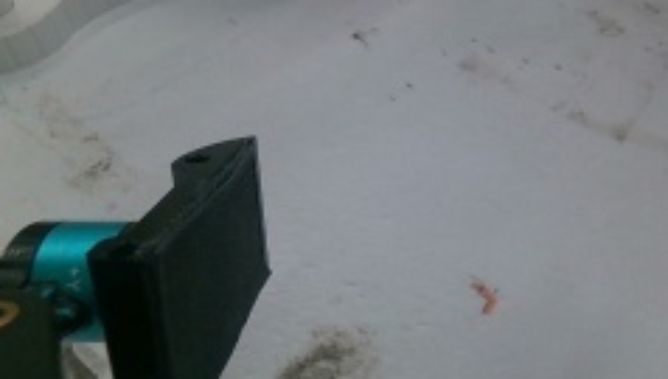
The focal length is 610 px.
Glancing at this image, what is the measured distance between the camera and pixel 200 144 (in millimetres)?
229

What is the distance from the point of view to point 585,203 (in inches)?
7.93

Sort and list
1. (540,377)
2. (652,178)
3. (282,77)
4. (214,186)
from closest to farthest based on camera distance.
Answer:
(214,186)
(540,377)
(652,178)
(282,77)

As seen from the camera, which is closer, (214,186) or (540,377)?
(214,186)

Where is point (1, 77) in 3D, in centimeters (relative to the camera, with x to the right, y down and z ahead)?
(-13.0, -4.5, 26.1)

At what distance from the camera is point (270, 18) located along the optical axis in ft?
0.921

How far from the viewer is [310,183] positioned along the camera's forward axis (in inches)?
8.43

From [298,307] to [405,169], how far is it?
0.209 feet

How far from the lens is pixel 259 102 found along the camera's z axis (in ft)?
0.800

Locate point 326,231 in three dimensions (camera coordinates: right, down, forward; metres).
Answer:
(-0.002, 0.014, 0.201)

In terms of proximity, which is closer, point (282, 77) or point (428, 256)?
point (428, 256)

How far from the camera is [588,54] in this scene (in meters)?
0.255

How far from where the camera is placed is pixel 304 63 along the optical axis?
258mm

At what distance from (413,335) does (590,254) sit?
0.065 meters

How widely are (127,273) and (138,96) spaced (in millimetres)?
193

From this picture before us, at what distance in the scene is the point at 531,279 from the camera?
0.603ft

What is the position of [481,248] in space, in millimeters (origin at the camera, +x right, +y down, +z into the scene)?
(48, 19, 192)

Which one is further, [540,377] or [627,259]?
[627,259]

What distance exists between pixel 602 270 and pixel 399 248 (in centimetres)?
6.5

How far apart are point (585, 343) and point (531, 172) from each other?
67 millimetres

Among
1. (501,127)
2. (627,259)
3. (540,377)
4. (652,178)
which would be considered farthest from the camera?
(501,127)

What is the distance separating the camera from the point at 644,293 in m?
0.178
